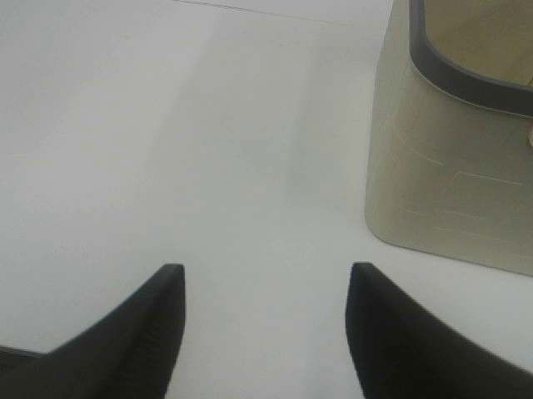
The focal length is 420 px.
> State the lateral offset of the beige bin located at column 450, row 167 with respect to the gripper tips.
I'd say 5.6in to the right.
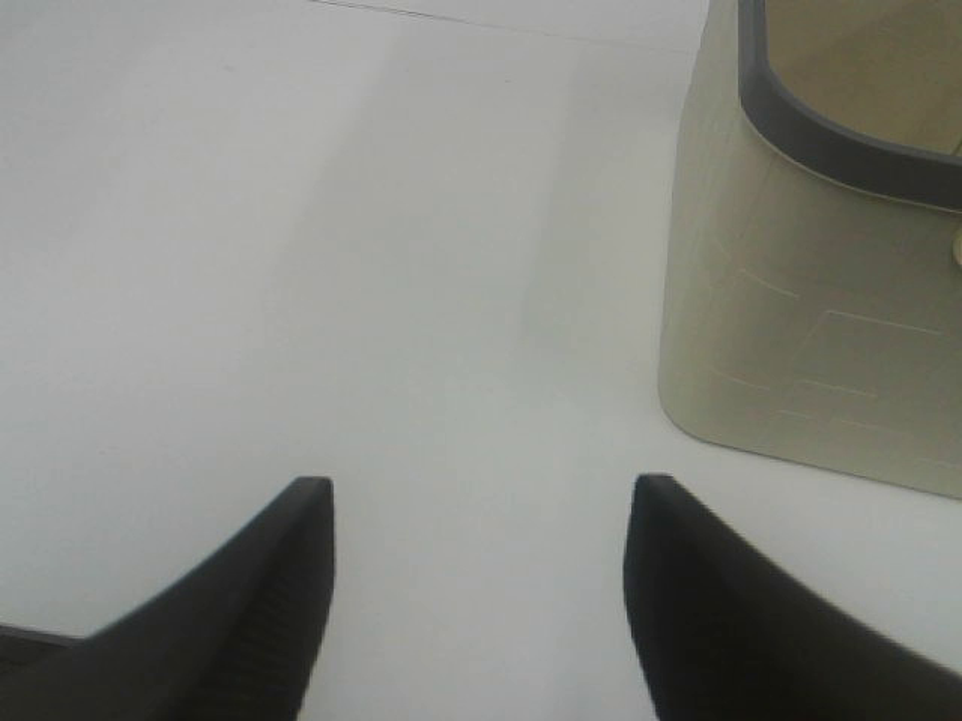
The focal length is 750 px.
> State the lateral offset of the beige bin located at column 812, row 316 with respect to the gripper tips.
I'd say 5.7in to the right.
